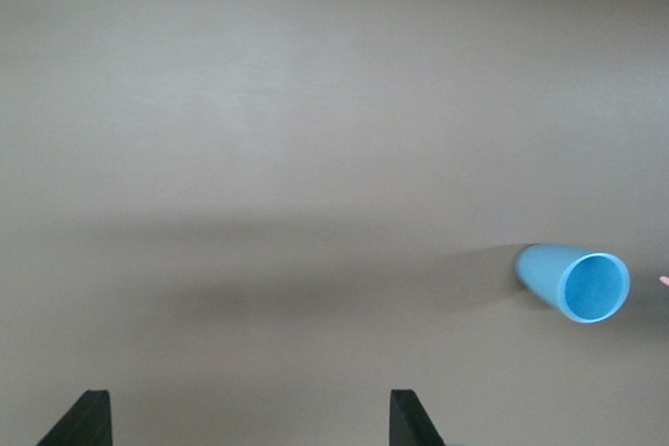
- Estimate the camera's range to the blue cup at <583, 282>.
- Maybe 54.9 centimetres.
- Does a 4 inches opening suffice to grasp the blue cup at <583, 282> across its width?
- yes
